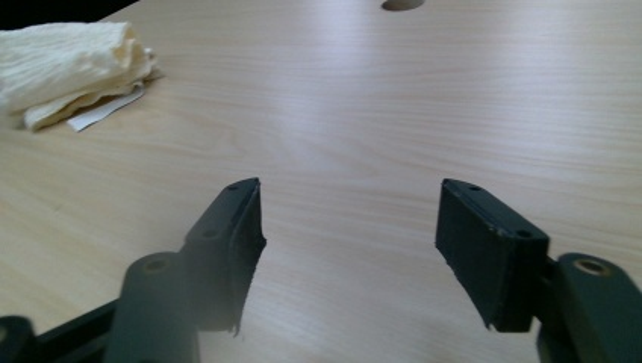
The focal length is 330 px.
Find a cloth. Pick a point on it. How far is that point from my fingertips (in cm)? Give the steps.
Where the fingertips would meet: pixel (346, 206), depth ≈ 11.2 cm
Cloth: pixel (71, 64), depth ≈ 29.8 cm
Forward = object depth - fingertip depth = 29.8 - 11.2 = 18.6 cm
Right of the fingertips ≈ -23.5 cm
Down from the fingertips ≈ -11.6 cm
Distance = √(forward² + right² + down²) = √(18.6² + (-23.5)² + (-11.6)²) = 32.1 cm
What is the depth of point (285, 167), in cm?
21.3
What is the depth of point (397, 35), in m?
0.318
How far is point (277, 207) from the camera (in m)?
0.190
